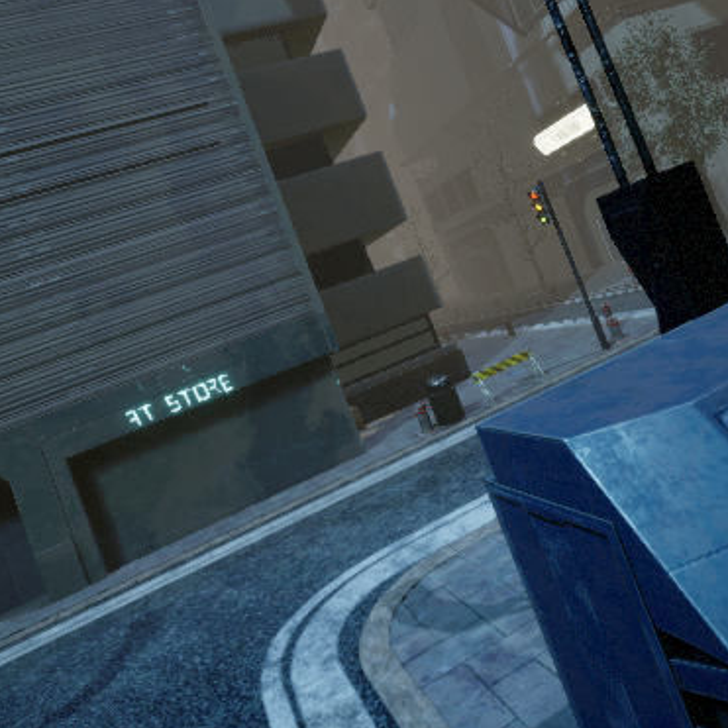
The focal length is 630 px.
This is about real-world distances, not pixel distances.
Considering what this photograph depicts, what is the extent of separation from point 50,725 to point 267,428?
20.3 ft

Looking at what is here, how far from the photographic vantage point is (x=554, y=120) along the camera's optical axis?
30.4 metres

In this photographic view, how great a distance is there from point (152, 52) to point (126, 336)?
5.65 m

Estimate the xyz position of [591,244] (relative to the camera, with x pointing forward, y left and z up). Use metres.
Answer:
(33.12, -12.13, 6.56)

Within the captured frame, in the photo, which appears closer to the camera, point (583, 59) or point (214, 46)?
point (214, 46)

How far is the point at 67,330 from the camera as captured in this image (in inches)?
443

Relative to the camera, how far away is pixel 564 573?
3.49 m

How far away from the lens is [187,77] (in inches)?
467

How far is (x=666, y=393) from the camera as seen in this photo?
3047 mm

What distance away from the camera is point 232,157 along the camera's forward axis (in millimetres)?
12119

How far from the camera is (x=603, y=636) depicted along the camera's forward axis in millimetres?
3366

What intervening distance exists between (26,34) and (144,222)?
4.18m

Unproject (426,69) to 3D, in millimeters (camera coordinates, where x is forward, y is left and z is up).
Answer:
(40016, -4224, 19951)

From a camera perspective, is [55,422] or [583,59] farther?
[583,59]

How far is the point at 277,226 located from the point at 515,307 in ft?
66.6

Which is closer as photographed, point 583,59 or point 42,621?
point 42,621

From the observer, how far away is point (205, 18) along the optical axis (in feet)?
39.1

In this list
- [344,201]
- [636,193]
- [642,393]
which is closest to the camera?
[642,393]

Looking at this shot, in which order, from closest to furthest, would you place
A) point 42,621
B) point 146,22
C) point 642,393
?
point 642,393 → point 42,621 → point 146,22

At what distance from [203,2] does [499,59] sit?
2582 centimetres

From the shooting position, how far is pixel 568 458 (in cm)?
299

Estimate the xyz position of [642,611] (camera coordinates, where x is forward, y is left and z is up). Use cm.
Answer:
(293, -121, -104)

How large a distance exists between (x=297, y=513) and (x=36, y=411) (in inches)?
193
